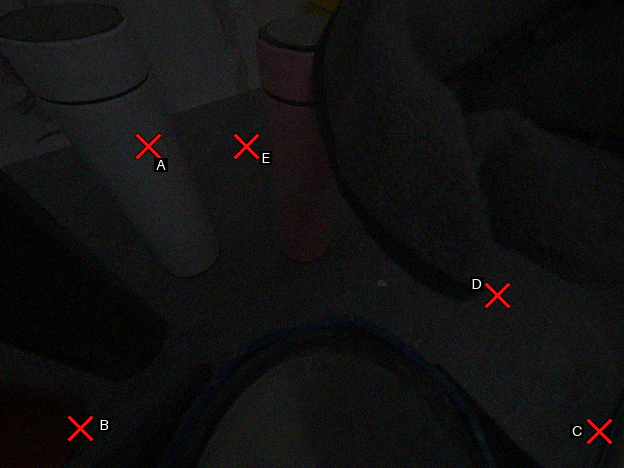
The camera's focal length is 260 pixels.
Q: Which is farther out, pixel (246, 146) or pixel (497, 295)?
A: pixel (246, 146)
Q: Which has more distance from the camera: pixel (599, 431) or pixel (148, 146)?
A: pixel (599, 431)
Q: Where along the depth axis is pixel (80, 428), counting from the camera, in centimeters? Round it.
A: 22
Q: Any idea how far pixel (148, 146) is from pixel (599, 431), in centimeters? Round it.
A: 44
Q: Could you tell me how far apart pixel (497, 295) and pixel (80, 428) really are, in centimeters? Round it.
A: 42
